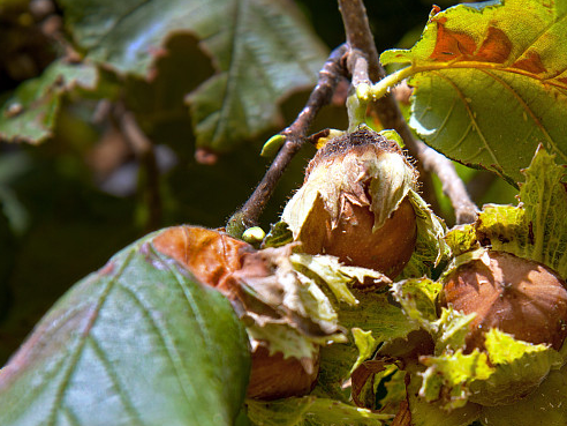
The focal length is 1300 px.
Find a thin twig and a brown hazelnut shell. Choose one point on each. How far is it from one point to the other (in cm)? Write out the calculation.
Thin twig: at (289, 143), depth ≈ 19.1 cm
Brown hazelnut shell: at (511, 299), depth ≈ 18.0 cm
Offset across the image ≈ 3.9 cm
Depth offset = 19.1 - 18.0 = 1.1 cm
Straight-line distance = √(offset across the image² + depth offset²) = √(3.9² + 1.1²) = 4.1 cm
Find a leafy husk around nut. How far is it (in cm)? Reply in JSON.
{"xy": [357, 203], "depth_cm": 18.2}
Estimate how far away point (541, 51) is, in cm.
19.6
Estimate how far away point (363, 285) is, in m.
0.182
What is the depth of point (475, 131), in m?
0.206
